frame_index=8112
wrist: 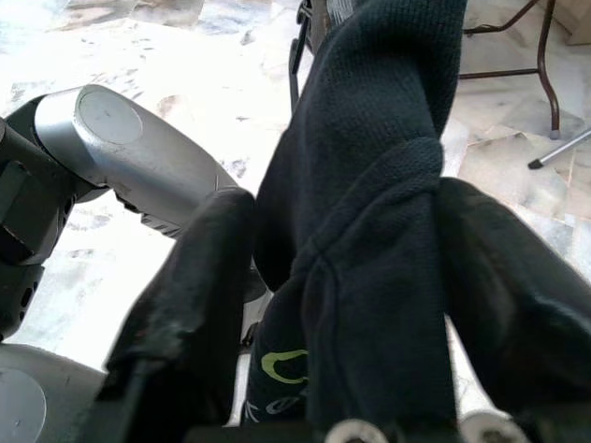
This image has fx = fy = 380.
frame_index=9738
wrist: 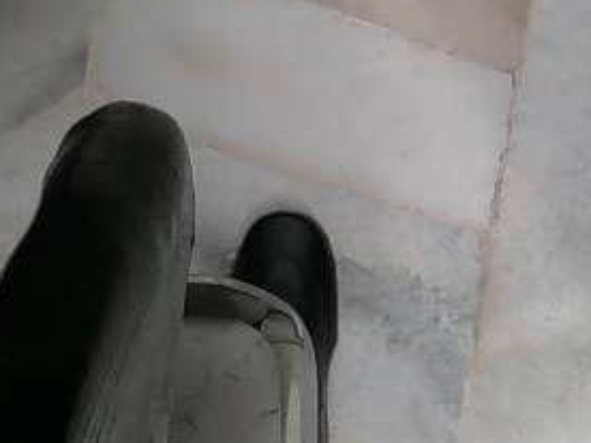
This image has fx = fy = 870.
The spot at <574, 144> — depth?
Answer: 0.597 m
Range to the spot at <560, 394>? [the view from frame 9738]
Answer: 0.622 m
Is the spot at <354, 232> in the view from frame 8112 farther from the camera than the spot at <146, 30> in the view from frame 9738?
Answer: No
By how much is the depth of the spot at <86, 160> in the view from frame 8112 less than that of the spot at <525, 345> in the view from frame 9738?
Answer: 0.330 m
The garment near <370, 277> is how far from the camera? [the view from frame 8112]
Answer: 0.079 m
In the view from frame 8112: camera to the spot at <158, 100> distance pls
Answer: 1.252 m
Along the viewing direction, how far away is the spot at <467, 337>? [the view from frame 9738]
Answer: 0.614 m
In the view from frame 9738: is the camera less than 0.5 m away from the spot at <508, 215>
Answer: No
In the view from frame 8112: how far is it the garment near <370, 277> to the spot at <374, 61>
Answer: 0.051 m
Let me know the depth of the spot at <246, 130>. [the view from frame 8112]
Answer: 1.170 m
